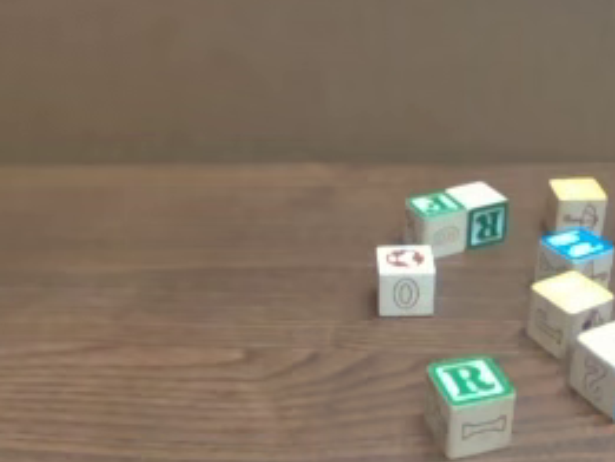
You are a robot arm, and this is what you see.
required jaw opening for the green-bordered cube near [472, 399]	3.7 centimeters
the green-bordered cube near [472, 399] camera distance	31.8 centimeters
